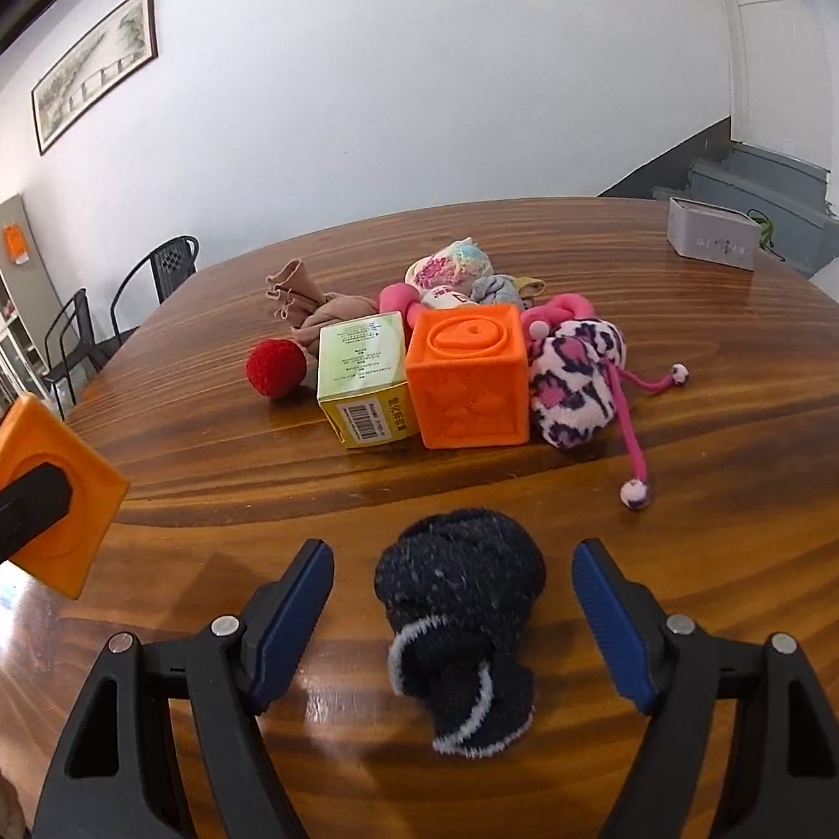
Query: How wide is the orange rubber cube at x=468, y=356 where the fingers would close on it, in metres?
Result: 0.052 metres
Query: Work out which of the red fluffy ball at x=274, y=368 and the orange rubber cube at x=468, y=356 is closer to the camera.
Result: the orange rubber cube
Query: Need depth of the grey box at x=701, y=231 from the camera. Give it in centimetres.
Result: 33.3 centimetres
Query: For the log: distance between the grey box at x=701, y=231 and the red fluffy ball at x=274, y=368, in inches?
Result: 17.6 inches
